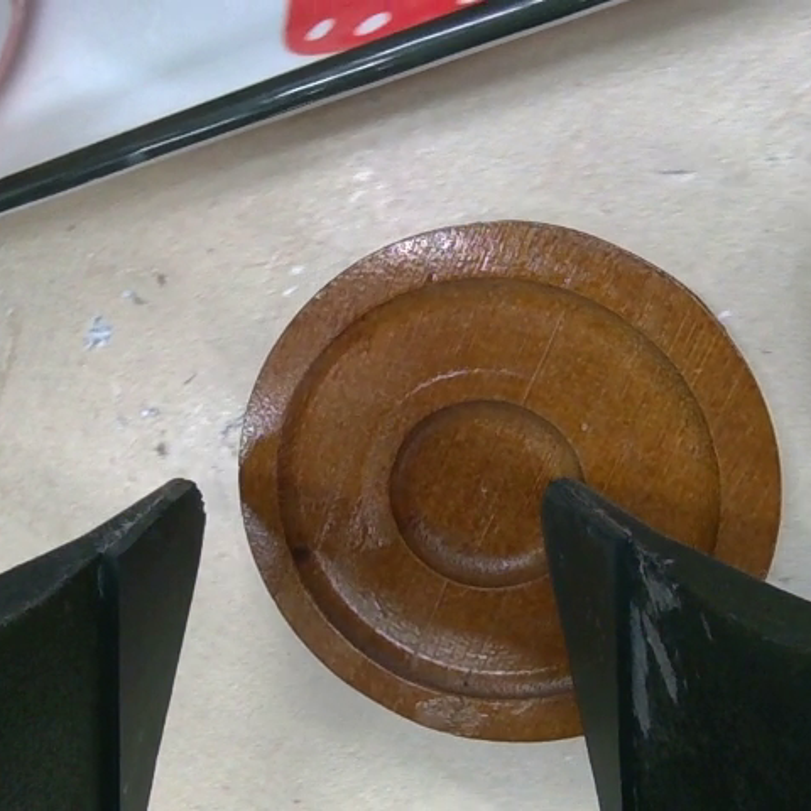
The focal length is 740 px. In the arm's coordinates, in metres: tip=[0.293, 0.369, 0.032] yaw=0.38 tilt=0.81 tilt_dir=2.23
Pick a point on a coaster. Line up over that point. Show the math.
Coaster: at (512, 482)
Spot straight below the gripper: (383, 484)
Error right in the image ≈ 0.028 m
Error up in the image ≈ 0.002 m
Image right, in the arm's axes = (cos(yaw), sin(yaw)) = (cos(0.38), sin(0.38)) = (0.929, 0.371)
Image up, in the arm's axes = (-sin(yaw), cos(yaw)) = (-0.371, 0.929)
Move = error right * image right + error up * image up = 0.028 * (0.929, 0.371) + 0.002 * (-0.371, 0.929) = (0.025, 0.012) m
Goal = tip + move = (0.293, 0.369) + (0.025, 0.012) = (0.318, 0.381) m
Distance to move = sqrt(0.025^2 + 0.012^2) = 0.028 m
Lined up already (within 0.02 m)? 0.028 >= 0.02, so no
